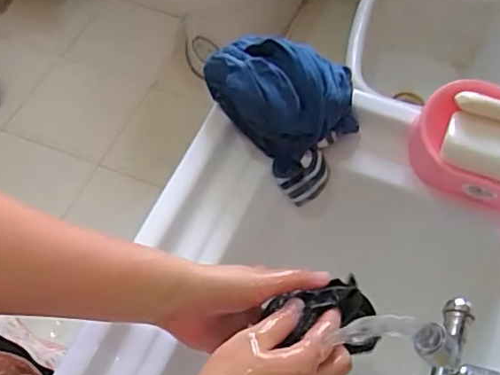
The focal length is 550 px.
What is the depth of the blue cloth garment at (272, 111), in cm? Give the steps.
Opposite edges: (213, 51), (321, 191)
True size: about 19.0 cm
Size in the image = sqrt((321 - 213)^2 + (191 - 51)^2) = 177 px
Depth = focal length * true size / size in the image = 550 * 19.0 / 177 = 59.0 cm
